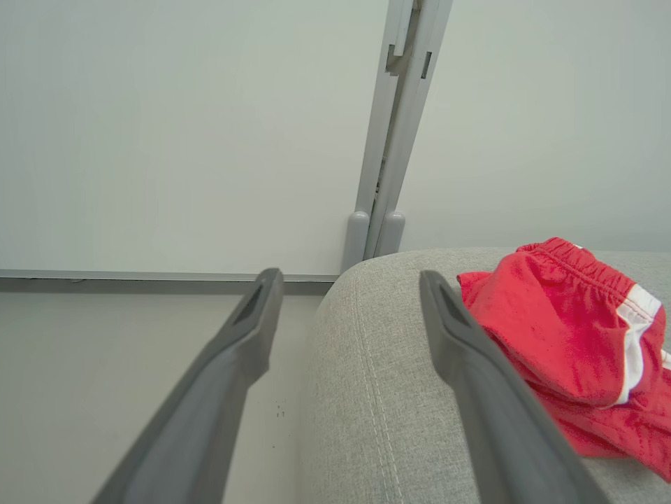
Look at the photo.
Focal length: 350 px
Q: Estimate depth: point (205, 109). Give it in cm. Just the number.
A: 49.1
Q: Depth to point (407, 438), please. Give it in cm. Just the number.
A: 22.6
Q: depth from camera for point (516, 164)
Give it in cm. Just the number.
A: 60.1
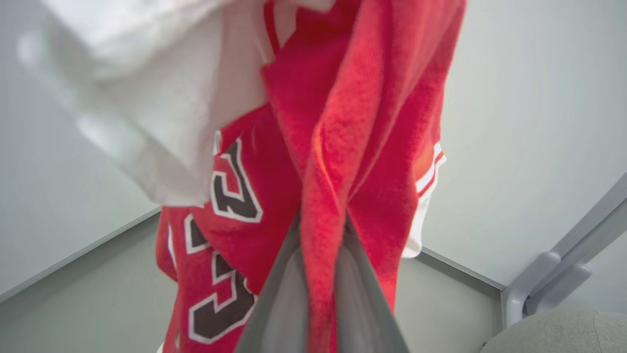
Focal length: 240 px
Q: Estimate depth: point (116, 242). Give it in cm. Just the number.
A: 64.9
Q: Depth to point (500, 55), please. Give it in cm. Just the number.
A: 43.9
Q: depth from camera for point (552, 41)
Give it in cm. Just the number.
A: 39.5
